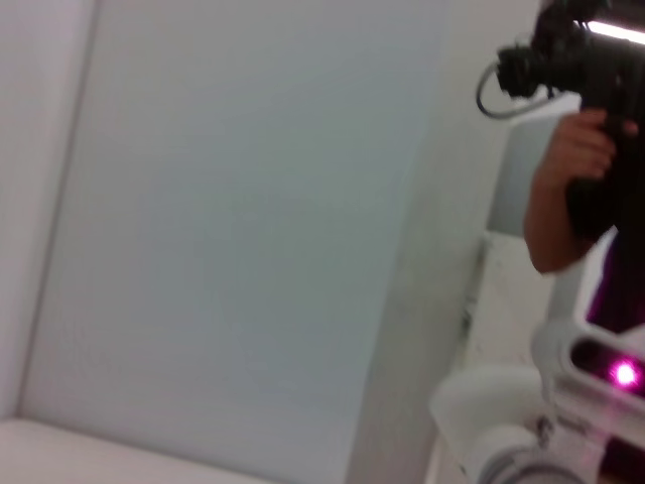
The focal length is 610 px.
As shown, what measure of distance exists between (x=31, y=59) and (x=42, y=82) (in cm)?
3.0

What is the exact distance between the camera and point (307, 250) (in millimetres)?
698

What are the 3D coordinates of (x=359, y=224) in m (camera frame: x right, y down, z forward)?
(0.050, -0.023, 0.696)

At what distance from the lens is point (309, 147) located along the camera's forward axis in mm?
686

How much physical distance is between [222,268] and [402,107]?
0.27m

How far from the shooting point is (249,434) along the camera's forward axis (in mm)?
723

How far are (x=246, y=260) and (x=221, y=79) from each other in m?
0.20

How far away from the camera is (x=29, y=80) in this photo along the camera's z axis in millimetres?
593

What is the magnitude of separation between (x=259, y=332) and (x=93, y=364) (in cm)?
19.6

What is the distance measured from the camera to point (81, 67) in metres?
0.68

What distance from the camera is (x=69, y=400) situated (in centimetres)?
72.3

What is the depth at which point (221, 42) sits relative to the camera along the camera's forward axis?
0.67 m

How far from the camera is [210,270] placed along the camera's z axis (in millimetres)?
702

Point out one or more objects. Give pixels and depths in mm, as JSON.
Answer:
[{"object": "pale wall", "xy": [232, 232], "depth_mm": 697}]

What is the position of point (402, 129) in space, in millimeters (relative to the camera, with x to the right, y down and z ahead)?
(97, -129, 687)
